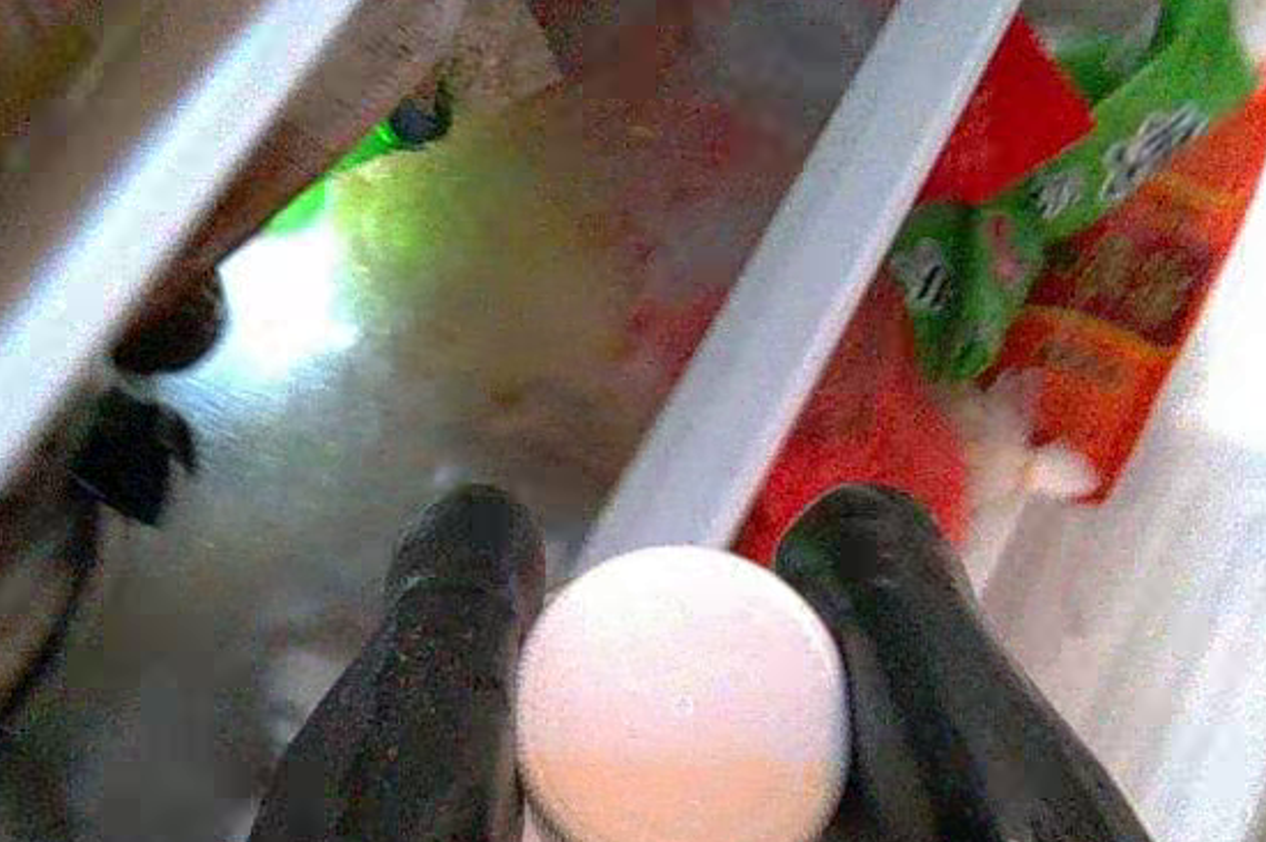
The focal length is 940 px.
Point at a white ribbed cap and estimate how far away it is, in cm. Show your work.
Pixel: (682, 709)
Endpoints: (519, 723), (845, 723)
Size in the image = 845 - 519 = 326 px
True size ≈ 2.6 cm
Depth = focal length × true size / size in the image = 940 × 2.6 / 326 = 7.5 cm
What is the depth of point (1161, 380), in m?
0.39
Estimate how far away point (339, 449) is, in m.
0.37
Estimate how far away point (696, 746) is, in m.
0.07
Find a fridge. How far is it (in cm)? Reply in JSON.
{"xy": [369, 389], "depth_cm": 37.8}
